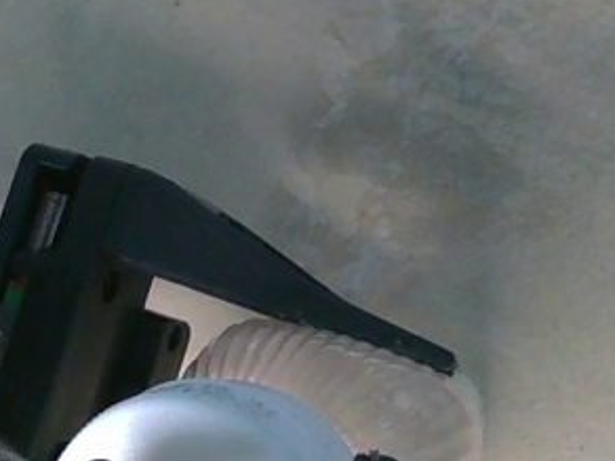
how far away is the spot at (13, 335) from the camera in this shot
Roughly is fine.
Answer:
It's 7 in away.
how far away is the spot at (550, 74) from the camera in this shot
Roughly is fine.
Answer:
It's 12 in away.
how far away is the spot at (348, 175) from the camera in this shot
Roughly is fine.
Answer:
It's 12 in away.
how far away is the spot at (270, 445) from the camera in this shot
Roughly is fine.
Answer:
It's 4 in away.
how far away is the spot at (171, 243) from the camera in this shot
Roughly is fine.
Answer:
It's 7 in away.
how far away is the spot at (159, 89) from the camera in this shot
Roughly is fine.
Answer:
It's 13 in away.
